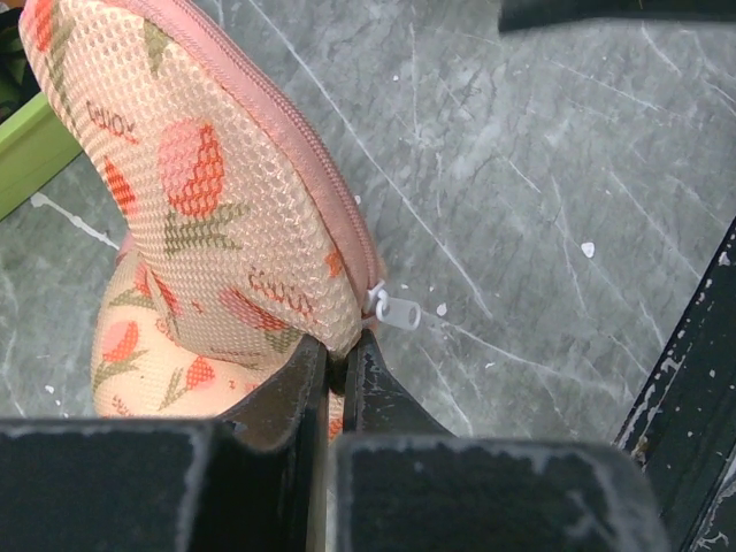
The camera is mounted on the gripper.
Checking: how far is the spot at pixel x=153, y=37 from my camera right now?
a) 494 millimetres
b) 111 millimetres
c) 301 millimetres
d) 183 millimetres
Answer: b) 111 millimetres
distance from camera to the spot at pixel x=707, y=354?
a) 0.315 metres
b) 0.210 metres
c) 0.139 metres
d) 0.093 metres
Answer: a) 0.315 metres
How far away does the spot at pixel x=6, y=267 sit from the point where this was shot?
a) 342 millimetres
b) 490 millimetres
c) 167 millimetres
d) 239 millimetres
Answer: a) 342 millimetres
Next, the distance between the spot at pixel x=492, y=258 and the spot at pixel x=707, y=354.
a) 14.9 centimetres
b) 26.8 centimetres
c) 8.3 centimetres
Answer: a) 14.9 centimetres
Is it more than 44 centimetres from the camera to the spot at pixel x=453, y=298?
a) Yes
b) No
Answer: b) No
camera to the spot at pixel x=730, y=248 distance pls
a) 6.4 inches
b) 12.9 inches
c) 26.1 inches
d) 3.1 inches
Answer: b) 12.9 inches
